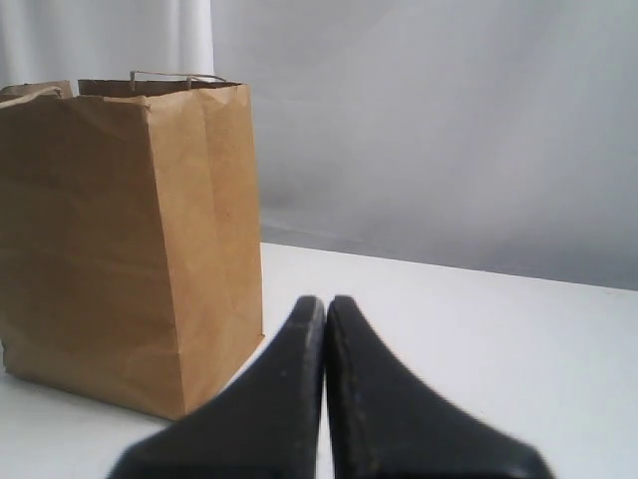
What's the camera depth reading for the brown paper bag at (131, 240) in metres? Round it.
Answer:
0.37m
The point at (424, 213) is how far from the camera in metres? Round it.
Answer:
0.83m
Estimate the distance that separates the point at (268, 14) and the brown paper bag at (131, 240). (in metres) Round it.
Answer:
0.56m
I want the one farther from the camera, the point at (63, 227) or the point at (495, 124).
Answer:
the point at (495, 124)
